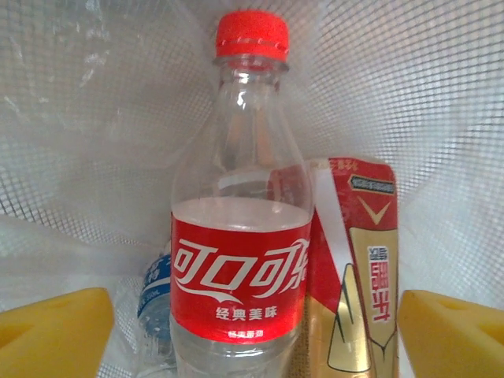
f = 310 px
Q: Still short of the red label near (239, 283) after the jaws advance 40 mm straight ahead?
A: no
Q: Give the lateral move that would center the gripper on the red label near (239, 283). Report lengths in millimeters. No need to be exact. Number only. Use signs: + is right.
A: -6
